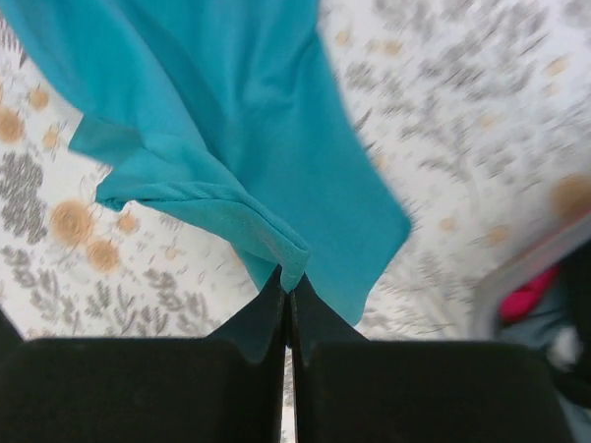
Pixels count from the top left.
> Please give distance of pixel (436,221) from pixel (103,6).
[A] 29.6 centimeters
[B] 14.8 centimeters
[A] 29.6 centimeters
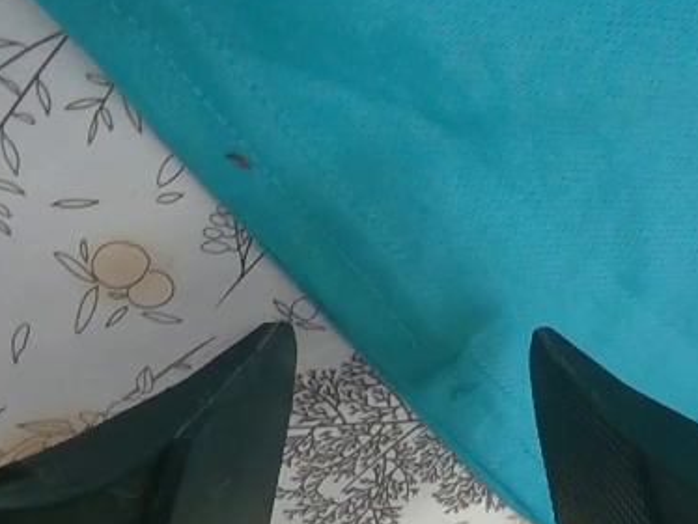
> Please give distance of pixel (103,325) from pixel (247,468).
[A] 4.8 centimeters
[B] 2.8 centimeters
[A] 4.8 centimeters
